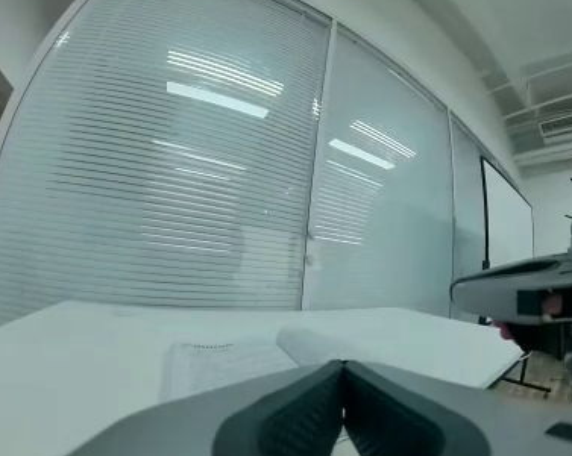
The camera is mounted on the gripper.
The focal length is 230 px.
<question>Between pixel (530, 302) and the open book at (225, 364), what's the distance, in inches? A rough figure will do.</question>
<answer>15 in.</answer>
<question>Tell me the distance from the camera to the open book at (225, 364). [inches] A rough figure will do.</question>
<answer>13 in.</answer>
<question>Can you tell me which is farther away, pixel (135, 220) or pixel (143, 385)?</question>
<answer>Pixel (135, 220).</answer>
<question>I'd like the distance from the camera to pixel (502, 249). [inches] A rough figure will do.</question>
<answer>34 in.</answer>
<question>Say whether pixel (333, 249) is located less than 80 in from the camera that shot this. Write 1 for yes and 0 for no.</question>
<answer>1</answer>
